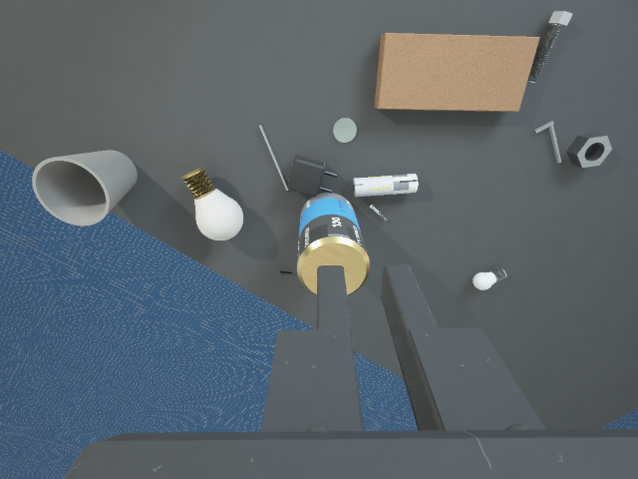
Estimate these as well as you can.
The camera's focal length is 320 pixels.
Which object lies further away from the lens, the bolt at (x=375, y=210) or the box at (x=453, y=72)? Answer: the bolt
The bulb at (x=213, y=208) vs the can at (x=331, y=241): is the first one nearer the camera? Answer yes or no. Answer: no
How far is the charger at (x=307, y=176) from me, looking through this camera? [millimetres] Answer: 344 mm
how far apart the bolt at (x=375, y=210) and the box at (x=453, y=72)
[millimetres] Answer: 159 mm
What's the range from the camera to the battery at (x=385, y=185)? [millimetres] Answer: 356 mm
